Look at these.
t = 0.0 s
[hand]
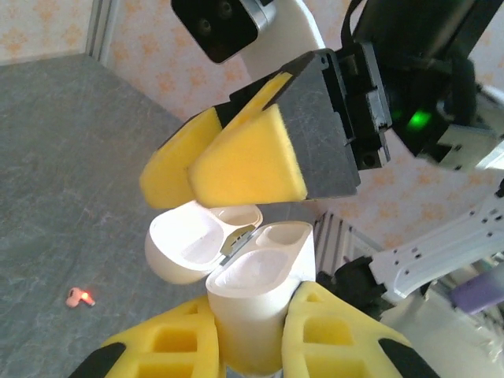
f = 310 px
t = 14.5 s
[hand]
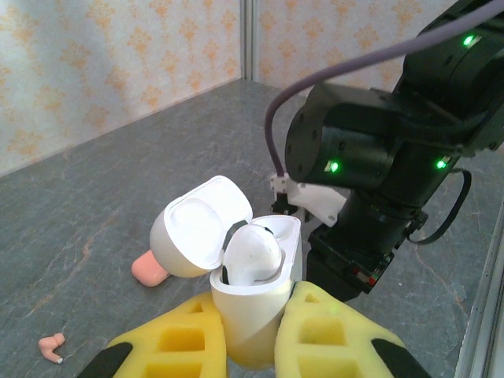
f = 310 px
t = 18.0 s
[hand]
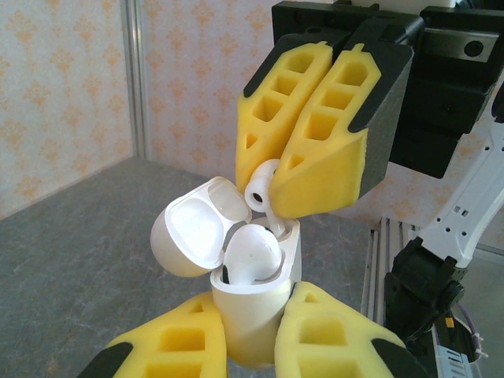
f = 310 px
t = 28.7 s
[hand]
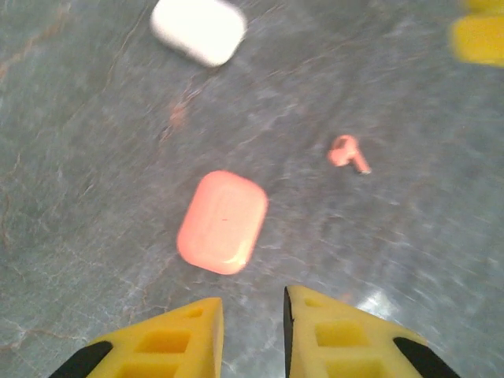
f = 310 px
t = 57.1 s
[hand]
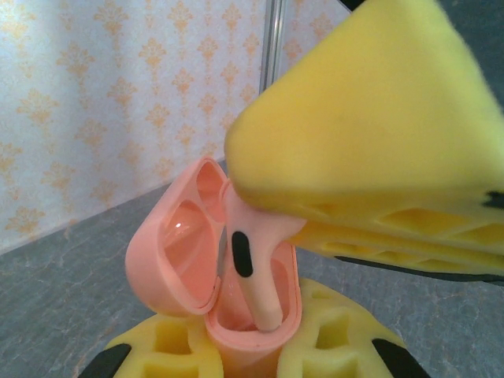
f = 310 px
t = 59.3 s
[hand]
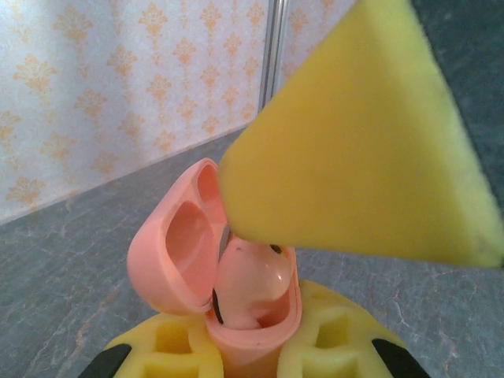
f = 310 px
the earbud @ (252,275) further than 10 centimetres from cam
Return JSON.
{"value": false}

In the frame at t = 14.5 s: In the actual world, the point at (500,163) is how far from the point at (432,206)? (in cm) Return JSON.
{"value_cm": 22.3}

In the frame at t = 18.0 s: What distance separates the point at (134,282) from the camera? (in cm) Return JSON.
{"value_cm": 51.5}

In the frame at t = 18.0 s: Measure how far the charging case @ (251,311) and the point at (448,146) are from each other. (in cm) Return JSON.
{"value_cm": 11.8}

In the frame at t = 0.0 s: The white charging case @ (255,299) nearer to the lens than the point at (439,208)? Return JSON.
{"value": true}

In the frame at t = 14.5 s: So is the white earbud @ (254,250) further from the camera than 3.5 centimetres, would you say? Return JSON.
{"value": true}

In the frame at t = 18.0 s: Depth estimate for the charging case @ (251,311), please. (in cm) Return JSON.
{"value_cm": 7.3}

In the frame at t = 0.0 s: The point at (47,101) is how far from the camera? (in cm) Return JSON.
{"value_cm": 58.5}

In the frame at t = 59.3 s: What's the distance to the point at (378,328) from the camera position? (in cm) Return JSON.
{"value_cm": 6.5}

